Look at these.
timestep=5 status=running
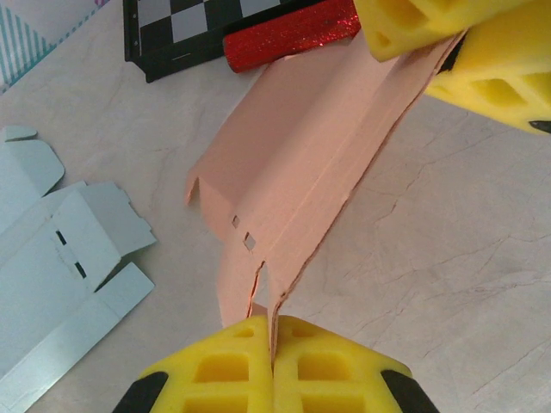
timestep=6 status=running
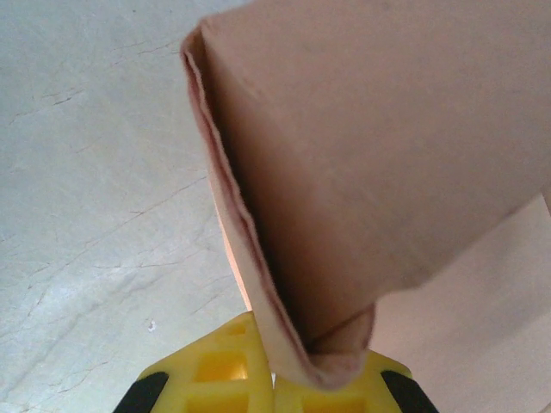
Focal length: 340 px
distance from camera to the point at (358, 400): 2.3 inches.
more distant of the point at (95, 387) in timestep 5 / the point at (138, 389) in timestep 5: The point at (95, 387) in timestep 5.
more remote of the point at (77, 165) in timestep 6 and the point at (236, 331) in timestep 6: The point at (77, 165) in timestep 6.
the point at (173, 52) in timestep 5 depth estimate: 14.5 inches.
